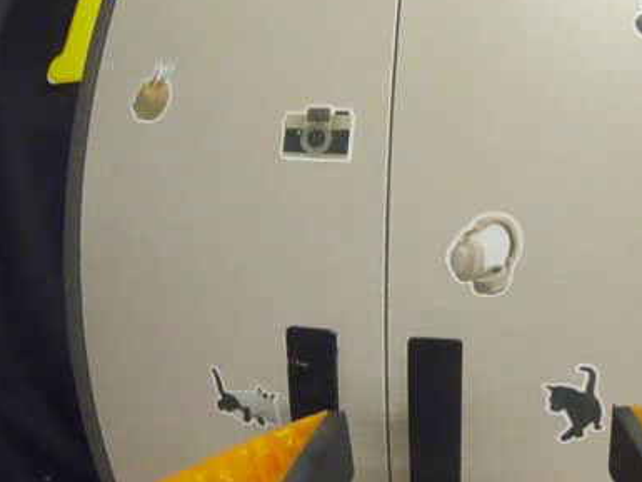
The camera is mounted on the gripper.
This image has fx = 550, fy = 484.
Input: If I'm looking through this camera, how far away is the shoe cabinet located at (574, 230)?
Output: Roughly 28.2cm.
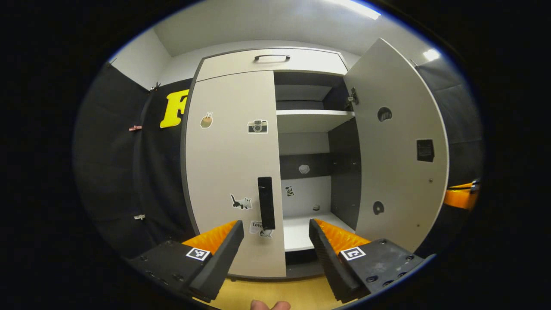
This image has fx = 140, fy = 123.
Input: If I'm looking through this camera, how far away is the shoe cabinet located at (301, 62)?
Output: Roughly 35.2cm.
